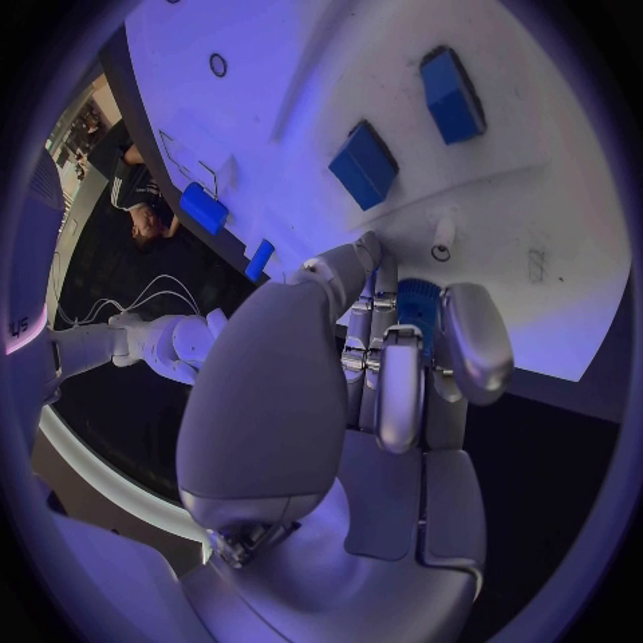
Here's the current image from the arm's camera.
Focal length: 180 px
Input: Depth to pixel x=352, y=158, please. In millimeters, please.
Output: Its depth is about 52 millimeters.
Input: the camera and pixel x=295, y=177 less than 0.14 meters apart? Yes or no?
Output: yes
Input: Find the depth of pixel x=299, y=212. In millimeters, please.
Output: About 134 millimeters from the camera.
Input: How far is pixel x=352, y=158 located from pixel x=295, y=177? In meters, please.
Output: They're about 0.064 meters apart.
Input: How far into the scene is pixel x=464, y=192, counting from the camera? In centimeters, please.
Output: Pixel x=464, y=192 sits about 5.6 centimeters away.
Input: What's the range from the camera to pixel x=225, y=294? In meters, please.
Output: 1.020 meters or so.
